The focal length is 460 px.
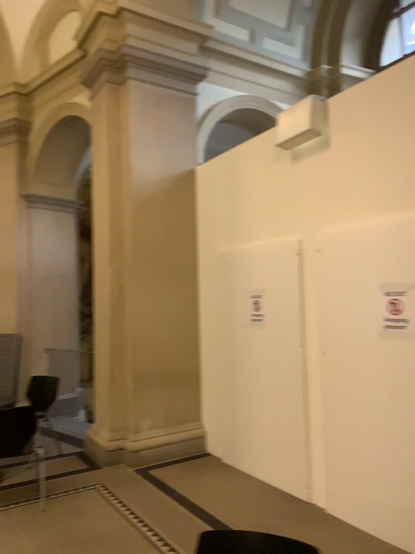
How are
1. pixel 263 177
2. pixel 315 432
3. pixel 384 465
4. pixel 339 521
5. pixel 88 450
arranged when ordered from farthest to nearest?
pixel 88 450 > pixel 263 177 > pixel 315 432 > pixel 339 521 > pixel 384 465

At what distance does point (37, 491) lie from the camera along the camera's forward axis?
381 cm

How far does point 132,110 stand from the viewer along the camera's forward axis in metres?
4.93

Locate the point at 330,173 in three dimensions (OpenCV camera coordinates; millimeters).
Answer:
(934, -780, 3514)

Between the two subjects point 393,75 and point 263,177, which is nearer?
point 393,75

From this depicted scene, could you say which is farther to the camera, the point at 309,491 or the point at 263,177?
the point at 263,177

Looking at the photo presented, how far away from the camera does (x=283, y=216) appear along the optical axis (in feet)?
13.0

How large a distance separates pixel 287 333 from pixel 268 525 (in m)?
1.43

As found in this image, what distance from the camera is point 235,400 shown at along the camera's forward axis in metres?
4.49

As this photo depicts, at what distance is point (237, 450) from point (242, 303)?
4.64ft

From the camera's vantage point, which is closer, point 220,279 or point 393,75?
point 393,75

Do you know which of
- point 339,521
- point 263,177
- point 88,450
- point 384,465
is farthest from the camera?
point 88,450

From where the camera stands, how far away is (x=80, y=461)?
4445mm

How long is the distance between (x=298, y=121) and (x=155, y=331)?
2.52 metres

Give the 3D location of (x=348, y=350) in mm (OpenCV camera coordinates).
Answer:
(1002, 539, 3303)

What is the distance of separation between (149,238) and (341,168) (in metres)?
2.21

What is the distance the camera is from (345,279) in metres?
3.33

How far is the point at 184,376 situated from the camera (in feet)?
16.3

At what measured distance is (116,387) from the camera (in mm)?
4746

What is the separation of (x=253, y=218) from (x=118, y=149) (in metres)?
1.72

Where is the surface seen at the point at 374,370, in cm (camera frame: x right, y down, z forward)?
(112, 64, 310)

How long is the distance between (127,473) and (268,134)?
332cm

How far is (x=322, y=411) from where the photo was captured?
3520 millimetres
